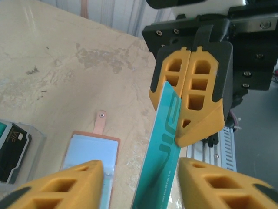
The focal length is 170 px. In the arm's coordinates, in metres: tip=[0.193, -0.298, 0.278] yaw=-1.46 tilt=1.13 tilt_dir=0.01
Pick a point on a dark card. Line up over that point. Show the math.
Dark card: at (13, 145)
Going straight down, the gripper lands at: (138, 165)
Offset right in the picture ≈ -0.170 m
Offset up in the picture ≈ 0.086 m
Picture right, in the arm's axes = (cos(yaw), sin(yaw)) = (cos(-1.46), sin(-1.46)) = (0.111, -0.994)
Picture up, in the arm's axes = (-sin(yaw), cos(yaw)) = (0.994, 0.111)
Move = offset right * picture right + offset up * picture up = -0.170 * (0.111, -0.994) + 0.086 * (0.994, 0.111) = (0.067, 0.179) m
Goal = tip + move = (0.193, -0.298) + (0.067, 0.179) = (0.260, -0.119) m
Length of the move = sqrt(0.067^2 + 0.179^2) = 0.191 m
Already lined up (within 0.02 m)? 0.191 >= 0.02, so no
